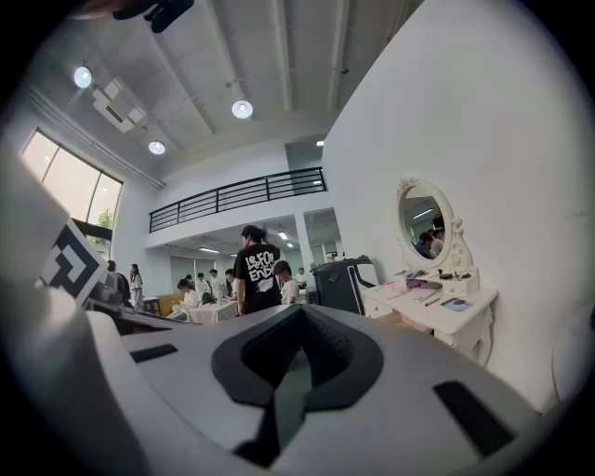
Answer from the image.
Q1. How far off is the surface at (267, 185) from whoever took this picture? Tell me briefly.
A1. 3.49 m from the camera.

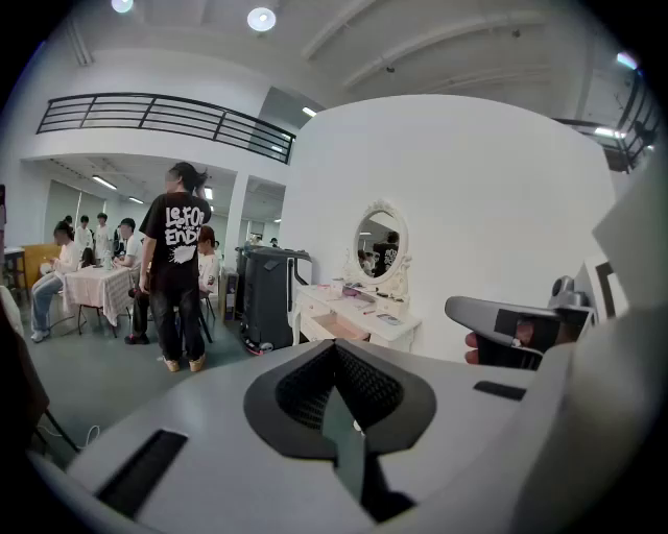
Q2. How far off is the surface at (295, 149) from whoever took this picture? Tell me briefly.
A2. 2.70 m from the camera.

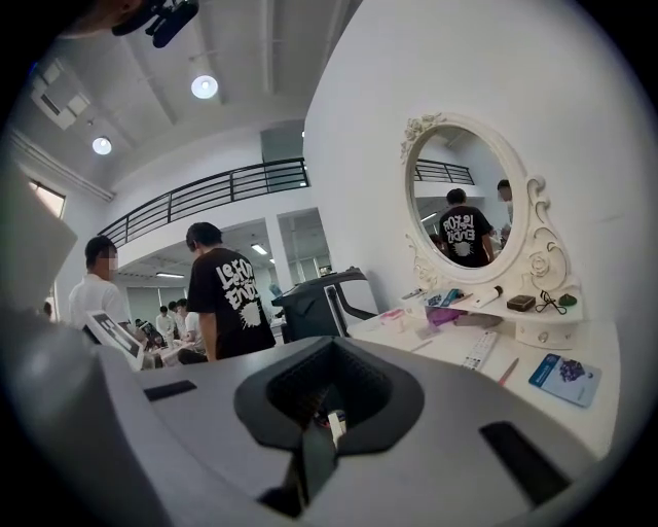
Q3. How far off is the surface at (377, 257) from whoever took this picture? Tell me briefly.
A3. 1.14 m from the camera.

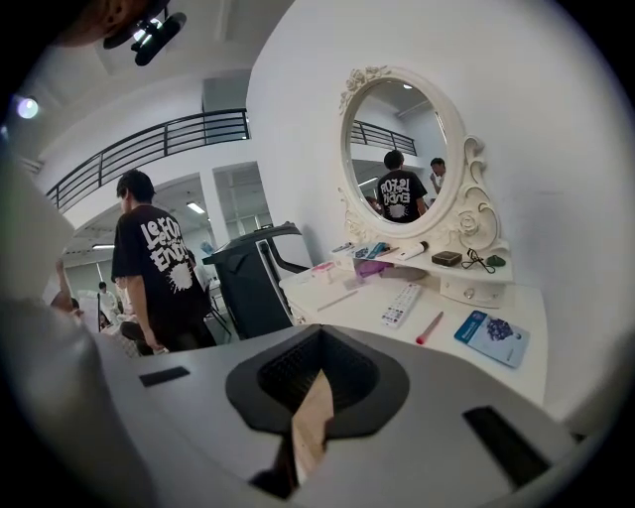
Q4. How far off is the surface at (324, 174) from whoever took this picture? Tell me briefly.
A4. 0.83 m from the camera.

